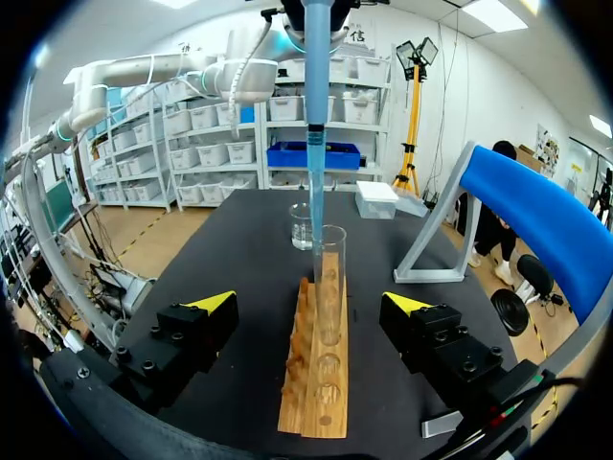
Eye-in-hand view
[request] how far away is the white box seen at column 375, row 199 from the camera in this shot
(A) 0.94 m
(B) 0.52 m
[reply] (B)
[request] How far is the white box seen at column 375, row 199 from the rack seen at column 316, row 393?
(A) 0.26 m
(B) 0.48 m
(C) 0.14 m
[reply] (B)
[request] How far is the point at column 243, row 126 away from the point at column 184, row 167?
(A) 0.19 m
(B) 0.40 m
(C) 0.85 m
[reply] (C)
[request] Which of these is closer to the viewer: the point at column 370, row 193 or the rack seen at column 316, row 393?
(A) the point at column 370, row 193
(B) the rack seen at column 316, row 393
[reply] (B)
